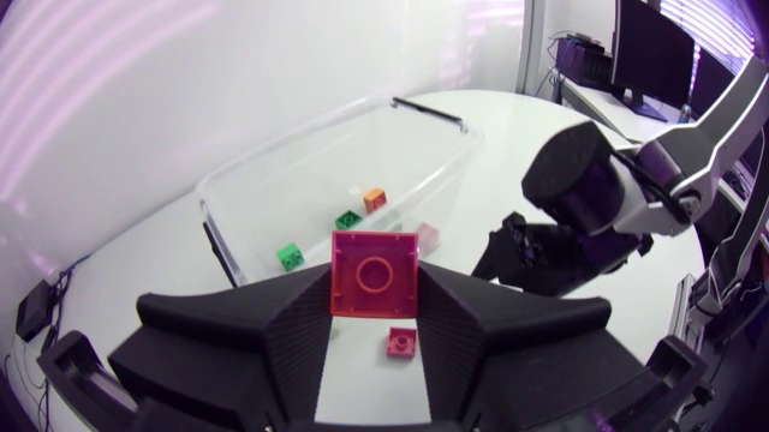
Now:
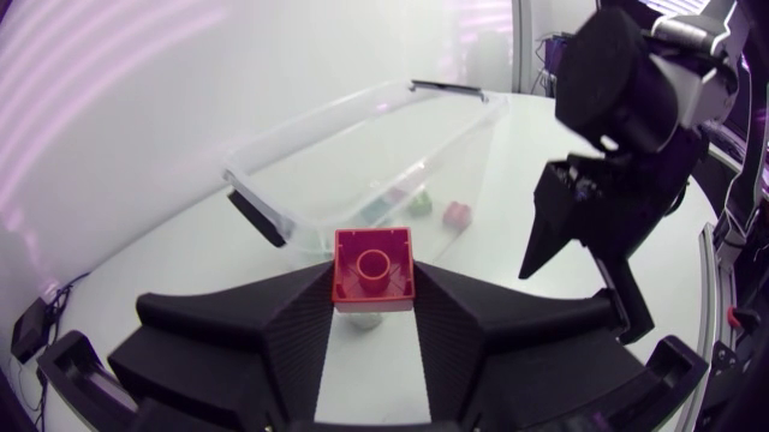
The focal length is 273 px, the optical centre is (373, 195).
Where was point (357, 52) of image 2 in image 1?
[353, 45]
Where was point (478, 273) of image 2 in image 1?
hidden
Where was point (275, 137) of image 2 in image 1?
[248, 162]
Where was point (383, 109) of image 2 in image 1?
[363, 125]
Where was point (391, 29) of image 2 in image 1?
[391, 21]
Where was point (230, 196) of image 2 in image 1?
[203, 224]
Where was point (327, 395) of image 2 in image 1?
hidden
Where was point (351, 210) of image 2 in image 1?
hidden
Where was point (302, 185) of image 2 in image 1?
[275, 204]
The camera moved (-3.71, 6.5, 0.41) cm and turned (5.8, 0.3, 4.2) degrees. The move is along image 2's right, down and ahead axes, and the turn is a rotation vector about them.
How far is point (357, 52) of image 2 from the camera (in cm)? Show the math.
Same point in image 1: (353, 45)
Lens distortion: too large to triangulate
Depth by eye: about 65.8 cm
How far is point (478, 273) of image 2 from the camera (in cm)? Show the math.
Same point in image 1: hidden, so can't triangulate
Depth by eye: about 30.1 cm
